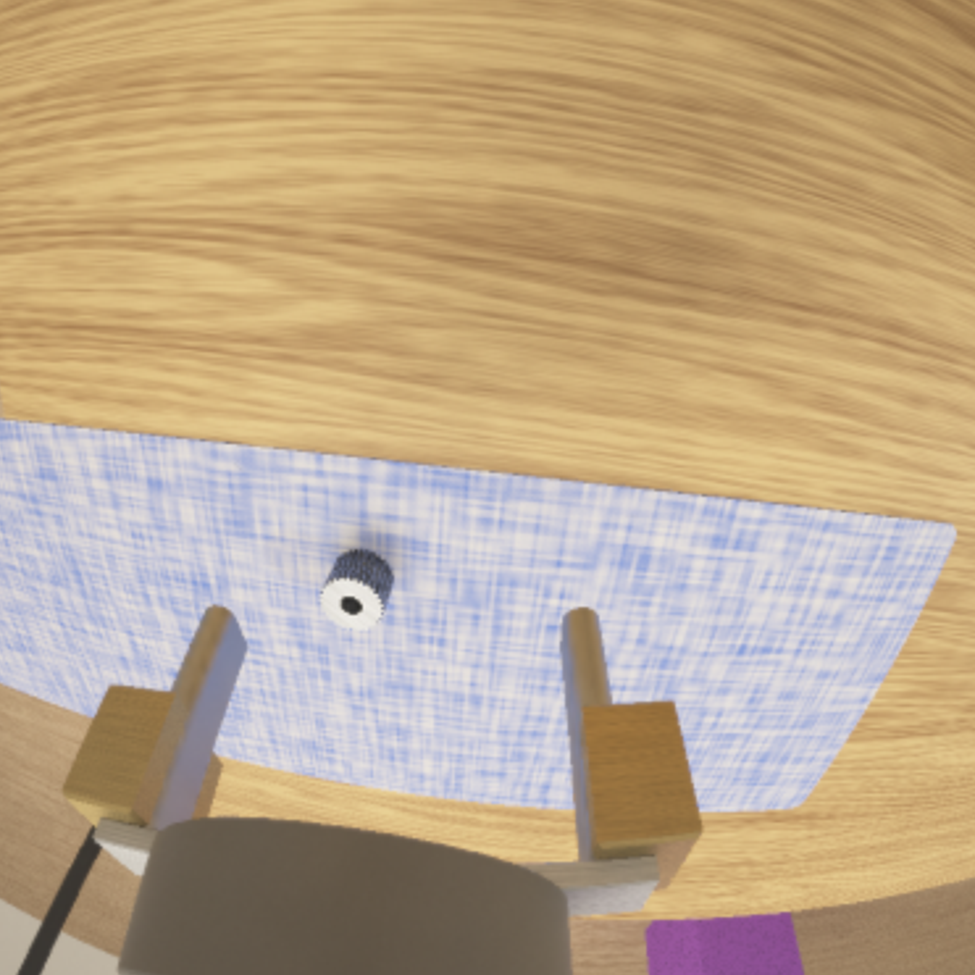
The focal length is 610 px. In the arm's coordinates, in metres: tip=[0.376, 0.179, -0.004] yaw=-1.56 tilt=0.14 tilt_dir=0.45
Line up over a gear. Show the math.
Gear: at (361, 582)
Where the gripper would land: (438, 490)
Offset right in the image ≈ -0.028 m
Offset up in the image ≈ -0.029 m
Image right, in the arm's axes = (cos(yaw), sin(yaw)) = (cos(-1.56), sin(-1.56)) = (0.011, -1.000)
Image up, in the arm's axes = (-sin(yaw), cos(yaw)) = (1.000, 0.011)
Move = offset right · image right + offset up · image up = -0.028 · (0.011, -1.000) + (-0.029) · (1.000, 0.011) = (-0.029, 0.028) m
Target = tip + move = (0.376, 0.179) + (-0.029, 0.028) = (0.347, 0.207) m
Length of the move = √((-0.029)² + 0.028²) = 0.040 m
Lined up already (within 0.02 m)? 0.040 ≥ 0.02, so no
